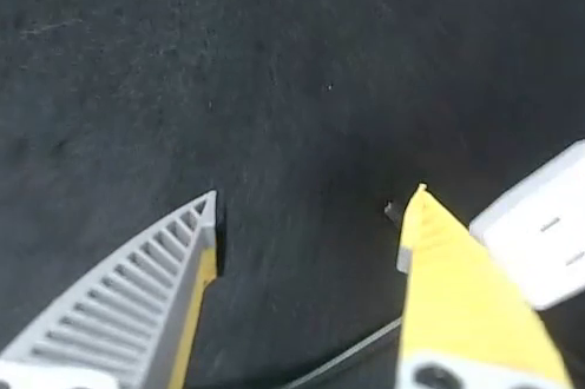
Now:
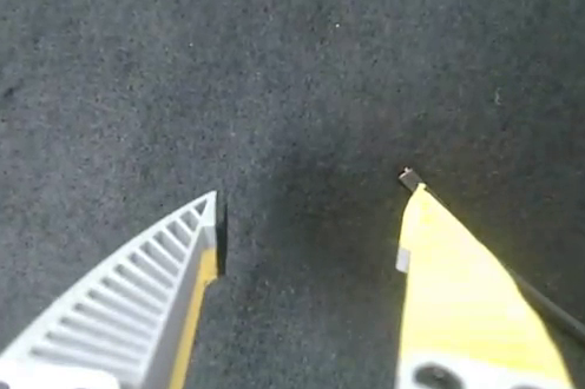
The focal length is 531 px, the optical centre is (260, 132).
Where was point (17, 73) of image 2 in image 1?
[67, 129]
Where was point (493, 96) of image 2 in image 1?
[460, 140]
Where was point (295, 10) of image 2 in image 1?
[295, 73]
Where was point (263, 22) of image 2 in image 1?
[269, 84]
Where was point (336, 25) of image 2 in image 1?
[329, 87]
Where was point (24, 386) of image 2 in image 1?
on the gripper
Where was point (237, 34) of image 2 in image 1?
[248, 94]
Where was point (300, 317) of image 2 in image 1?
[305, 331]
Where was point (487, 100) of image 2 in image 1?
[456, 144]
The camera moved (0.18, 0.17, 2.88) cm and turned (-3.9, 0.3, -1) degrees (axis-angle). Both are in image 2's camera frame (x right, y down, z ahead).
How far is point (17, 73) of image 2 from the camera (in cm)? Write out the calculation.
Match in image 1: (67, 129)
Lens distortion: small
Corrected for the turn = (67, 129) rotated by (3.9, -0.3, 1) degrees = (64, 89)
Shift in x = 64 - 17 = 47 px
Pixels from centre = 64 - 260 = -196 px
Depth = (focal length * move right - pixels from centre * move ahead) / shift = (531 * 0.18 - (-196) * 2.88) / 47 = (95.58 - (-564.48)) / 47 = 660.06 / 47 = 14.0 cm
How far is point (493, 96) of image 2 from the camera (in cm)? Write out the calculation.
Match in image 1: (460, 140)
Lens distortion: small
Corrected for the turn = (460, 140) rotated by (3.9, -0.3, 1) degrees = (457, 107)
Shift in x = 457 - 493 = -36 px
Pixels from centre = 457 - 260 = 197 px
Depth = (focal length * move right - pixels from centre * move ahead) / shift = (531 * 0.18 - 197 * 2.88) / (-36) = (95.58 - 567.36) / (-36) = -471.78 / (-36) = 13.1 cm
